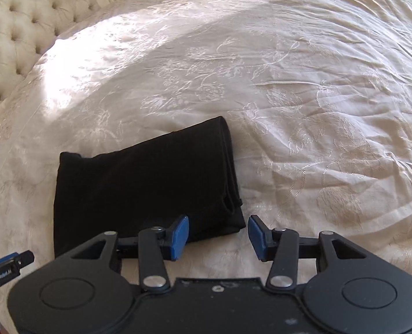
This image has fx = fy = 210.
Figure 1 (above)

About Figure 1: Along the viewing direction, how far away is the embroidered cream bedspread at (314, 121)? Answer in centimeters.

27

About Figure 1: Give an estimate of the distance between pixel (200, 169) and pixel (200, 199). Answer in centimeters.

3

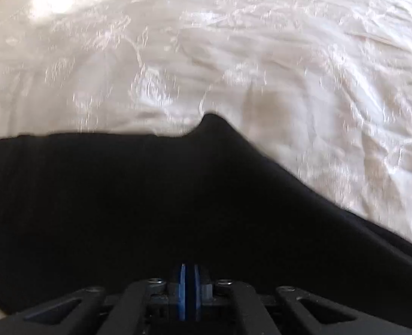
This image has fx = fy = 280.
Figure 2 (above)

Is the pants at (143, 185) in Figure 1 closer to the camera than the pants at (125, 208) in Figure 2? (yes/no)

No.

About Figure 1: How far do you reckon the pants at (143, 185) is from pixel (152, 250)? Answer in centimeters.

18

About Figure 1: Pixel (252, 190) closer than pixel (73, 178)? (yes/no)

Yes.

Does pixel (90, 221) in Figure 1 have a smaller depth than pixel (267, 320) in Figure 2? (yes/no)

No.

